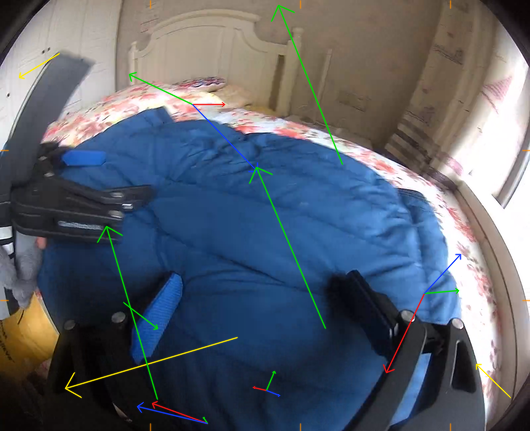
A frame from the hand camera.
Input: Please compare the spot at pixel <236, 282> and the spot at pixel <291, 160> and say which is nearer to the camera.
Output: Closer: the spot at pixel <236, 282>
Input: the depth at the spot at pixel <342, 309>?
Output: It's roughly 9.7 centimeters from the lens.
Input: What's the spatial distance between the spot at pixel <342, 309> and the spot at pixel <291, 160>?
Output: My estimate is 12.9 centimeters.
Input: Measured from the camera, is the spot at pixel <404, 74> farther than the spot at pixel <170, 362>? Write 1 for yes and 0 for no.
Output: 1
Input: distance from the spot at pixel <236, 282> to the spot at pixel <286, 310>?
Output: About 2.9 centimeters.
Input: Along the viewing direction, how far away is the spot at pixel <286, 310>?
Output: It's about 9.6 centimeters away.
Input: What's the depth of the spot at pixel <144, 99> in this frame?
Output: About 40.3 centimeters.
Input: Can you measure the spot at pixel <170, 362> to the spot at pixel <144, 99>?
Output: It comes to 57.0 centimeters.
